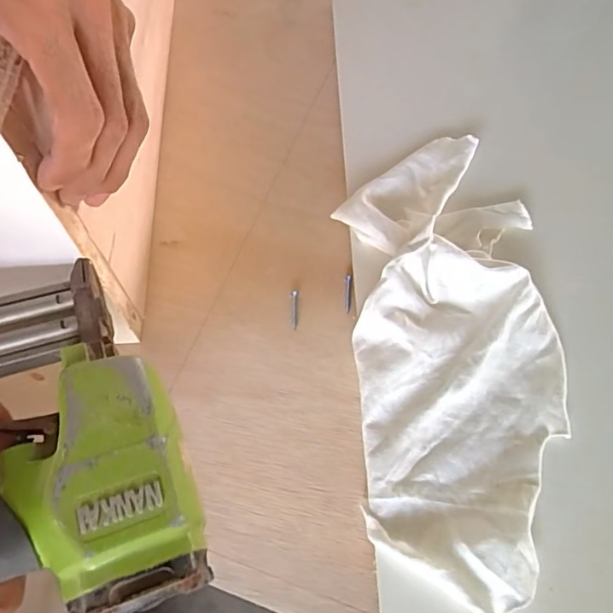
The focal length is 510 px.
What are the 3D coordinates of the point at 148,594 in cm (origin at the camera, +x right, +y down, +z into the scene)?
(-6.3, 11.4, 20.3)

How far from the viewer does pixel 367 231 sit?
38.9 centimetres

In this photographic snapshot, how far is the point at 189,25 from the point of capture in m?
0.571

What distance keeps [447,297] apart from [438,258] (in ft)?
0.100

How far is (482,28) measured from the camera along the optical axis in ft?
1.944

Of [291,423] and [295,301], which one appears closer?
[291,423]

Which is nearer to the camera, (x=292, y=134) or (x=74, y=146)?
(x=74, y=146)

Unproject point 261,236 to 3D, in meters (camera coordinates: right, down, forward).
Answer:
(-0.038, -0.060, 0.433)

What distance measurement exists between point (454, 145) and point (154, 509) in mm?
367

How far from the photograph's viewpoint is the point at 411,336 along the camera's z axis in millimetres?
336

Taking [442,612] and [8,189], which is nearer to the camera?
[8,189]

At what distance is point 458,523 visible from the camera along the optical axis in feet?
0.975

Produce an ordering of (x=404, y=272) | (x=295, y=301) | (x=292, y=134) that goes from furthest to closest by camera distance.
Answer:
(x=292, y=134) → (x=295, y=301) → (x=404, y=272)

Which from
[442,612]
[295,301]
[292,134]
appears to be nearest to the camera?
[442,612]

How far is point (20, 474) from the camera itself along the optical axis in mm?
226

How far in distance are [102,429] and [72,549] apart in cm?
4.8

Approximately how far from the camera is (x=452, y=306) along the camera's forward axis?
0.366m

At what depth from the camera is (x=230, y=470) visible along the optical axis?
33.8 centimetres

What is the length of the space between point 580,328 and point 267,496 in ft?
1.615

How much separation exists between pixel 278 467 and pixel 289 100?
1.167 ft

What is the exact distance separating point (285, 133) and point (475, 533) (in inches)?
14.72

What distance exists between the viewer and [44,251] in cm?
28.1

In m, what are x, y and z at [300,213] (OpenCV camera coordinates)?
(-0.006, -0.081, 0.444)
